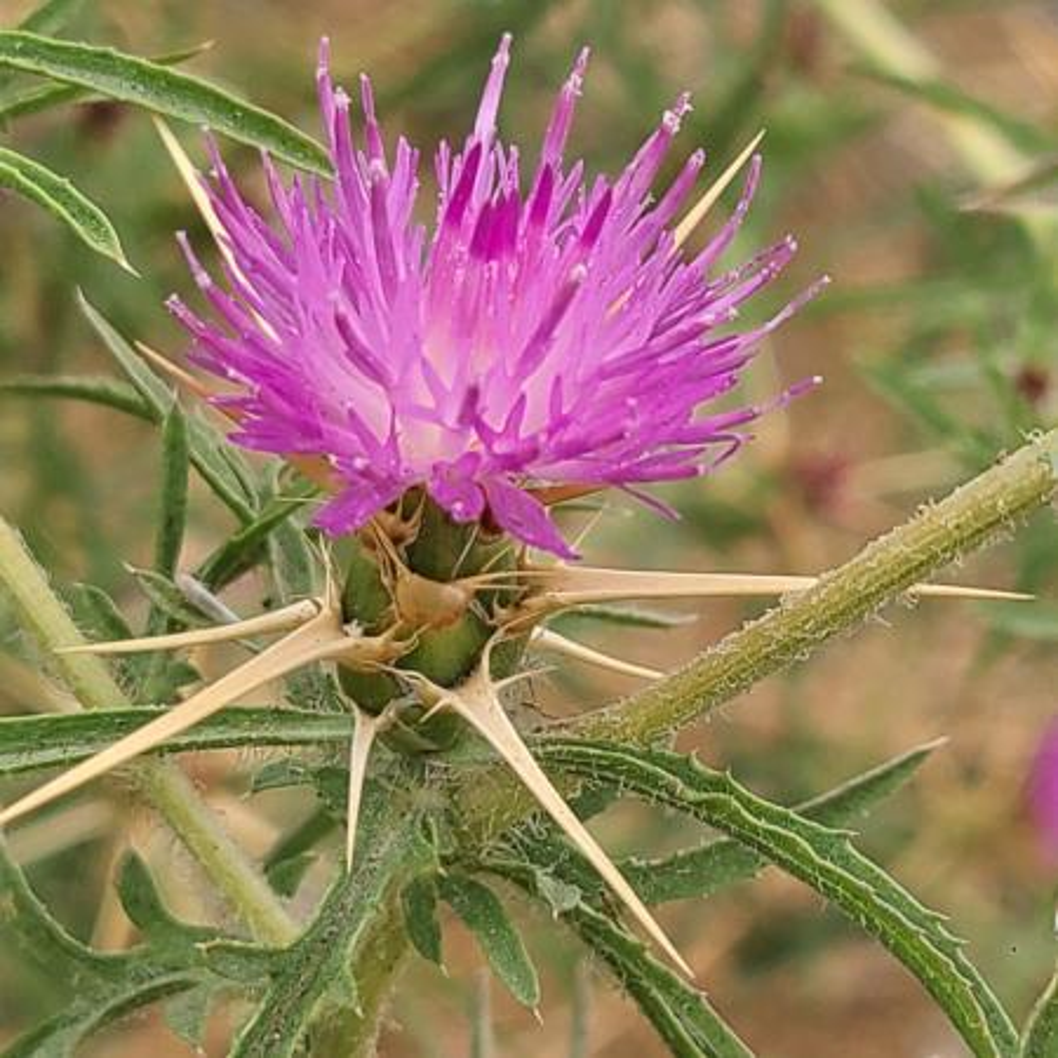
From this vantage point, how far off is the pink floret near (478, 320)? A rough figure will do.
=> 0.12m.
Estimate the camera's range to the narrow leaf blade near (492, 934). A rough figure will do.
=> 0.13m.
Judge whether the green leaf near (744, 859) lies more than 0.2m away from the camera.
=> No.
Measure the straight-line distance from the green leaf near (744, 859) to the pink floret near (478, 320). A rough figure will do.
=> 0.03m.
